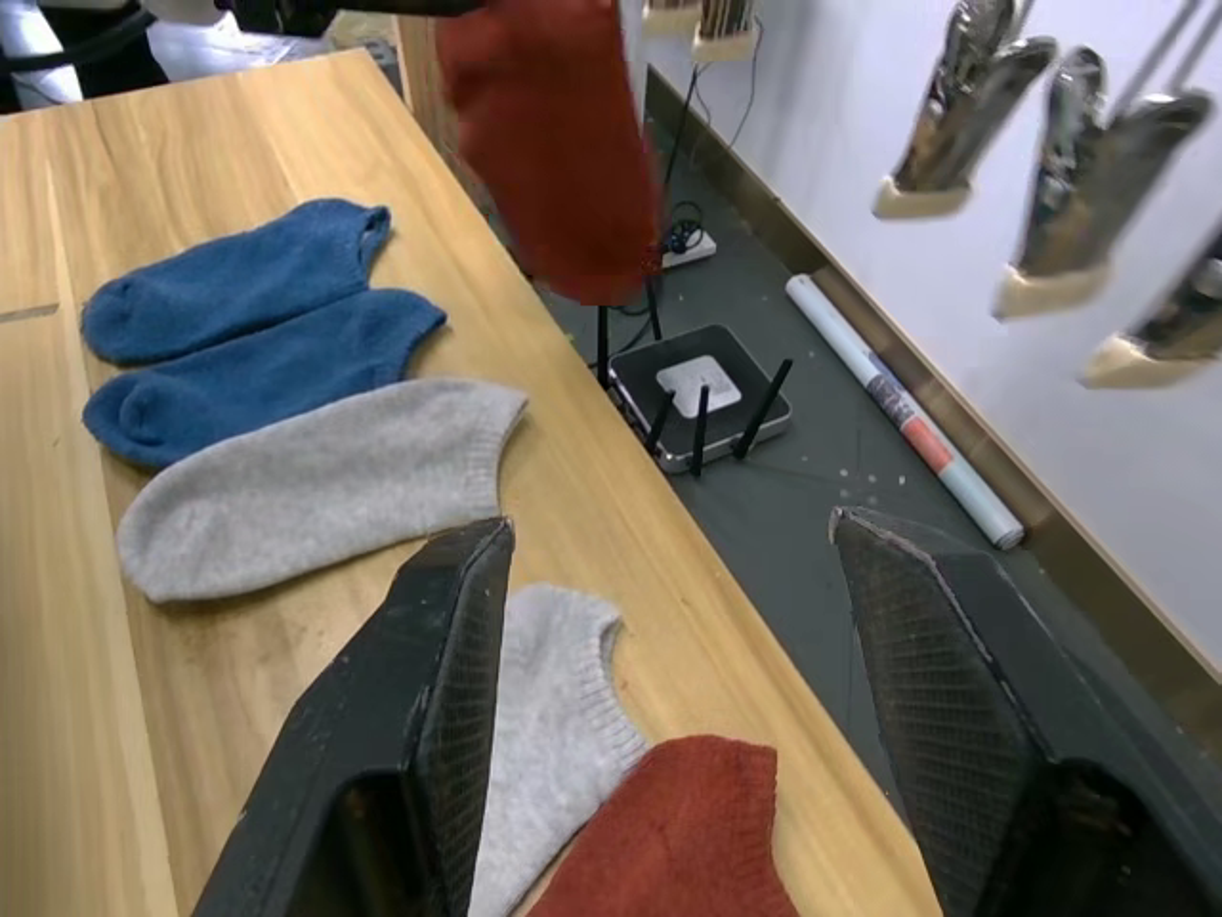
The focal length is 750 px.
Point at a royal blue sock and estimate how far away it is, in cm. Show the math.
Pixel: (235, 285)
Opposite edges: (88, 342), (389, 225)
Span in pixels = √((389 − 88)² + (342 − 225)²) = 323 px
Physical span ≈ 18.0 cm
Depth = focal length × physical span / span in pixels = 750 × 18.0 / 323 = 41.8 cm
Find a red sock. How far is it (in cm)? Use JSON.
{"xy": [676, 845], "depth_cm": 25.4}
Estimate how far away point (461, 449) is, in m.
0.36
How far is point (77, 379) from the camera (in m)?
0.40
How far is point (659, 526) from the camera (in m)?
0.34
